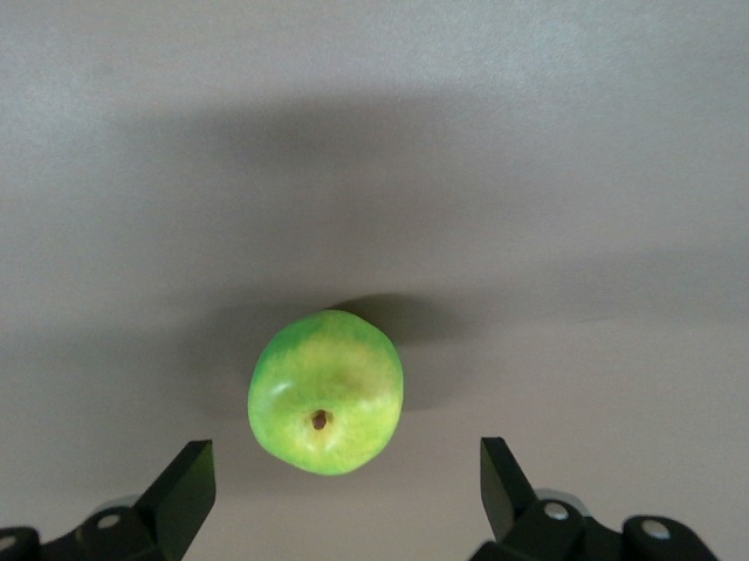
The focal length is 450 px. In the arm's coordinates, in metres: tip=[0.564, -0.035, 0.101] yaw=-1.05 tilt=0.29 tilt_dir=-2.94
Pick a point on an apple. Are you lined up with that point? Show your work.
Apple: at (325, 386)
Going straight down, the gripper lands at: (364, 362)
Offset right in the image ≈ -0.017 m
Offset up in the image ≈ -0.007 m
Image right, in the arm's axes = (cos(yaw), sin(yaw)) = (cos(-1.05), sin(-1.05)) = (0.498, -0.867)
Image up, in the arm's axes = (-sin(yaw), cos(yaw)) = (0.867, 0.498)
Move = offset right × image right + offset up × image up = -0.017 × (0.498, -0.867) + (-0.007) × (0.867, 0.498) = (-0.015, 0.011) m
Target = tip + move = (0.564, -0.035) + (-0.015, 0.011) = (0.549, -0.024) m
Distance to move = √((-0.015)² + 0.011²) = 0.019 m
Lined up (within 0.02 m)? 0.019 < 0.02, so yes
